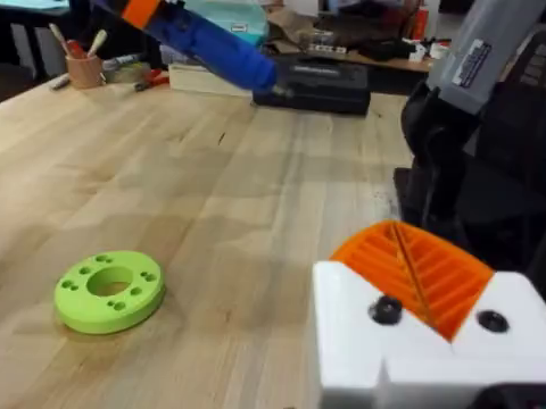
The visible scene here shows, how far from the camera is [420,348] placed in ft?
0.328

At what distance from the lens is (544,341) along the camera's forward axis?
0.332 ft

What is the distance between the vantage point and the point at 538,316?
109 mm

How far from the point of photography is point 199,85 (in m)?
0.871

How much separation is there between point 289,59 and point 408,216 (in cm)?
60.1

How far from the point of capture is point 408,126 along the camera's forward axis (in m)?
0.423

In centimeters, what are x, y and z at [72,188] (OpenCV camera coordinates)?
(-25.1, -2.1, 53.4)

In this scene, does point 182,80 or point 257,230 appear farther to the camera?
point 182,80

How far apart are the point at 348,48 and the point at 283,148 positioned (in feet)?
3.044

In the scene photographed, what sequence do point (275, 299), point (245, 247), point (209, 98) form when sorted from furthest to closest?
1. point (209, 98)
2. point (245, 247)
3. point (275, 299)

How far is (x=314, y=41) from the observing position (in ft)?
4.462

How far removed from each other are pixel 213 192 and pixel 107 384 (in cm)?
27.8

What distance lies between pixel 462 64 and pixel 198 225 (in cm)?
32.0

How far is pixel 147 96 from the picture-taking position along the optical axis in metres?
0.836

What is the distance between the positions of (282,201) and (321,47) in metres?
0.985

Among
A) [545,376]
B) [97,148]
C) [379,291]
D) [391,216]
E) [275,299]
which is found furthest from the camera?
[97,148]

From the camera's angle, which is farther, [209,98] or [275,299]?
[209,98]

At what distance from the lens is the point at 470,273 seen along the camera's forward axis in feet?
0.441

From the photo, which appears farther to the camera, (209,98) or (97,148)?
(209,98)

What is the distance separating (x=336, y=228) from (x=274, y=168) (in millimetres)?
160

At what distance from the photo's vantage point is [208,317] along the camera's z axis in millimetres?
362

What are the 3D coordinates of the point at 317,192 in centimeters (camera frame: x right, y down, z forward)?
(6.0, -1.6, 54.9)

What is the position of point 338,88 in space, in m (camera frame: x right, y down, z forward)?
(0.124, -0.220, 0.779)
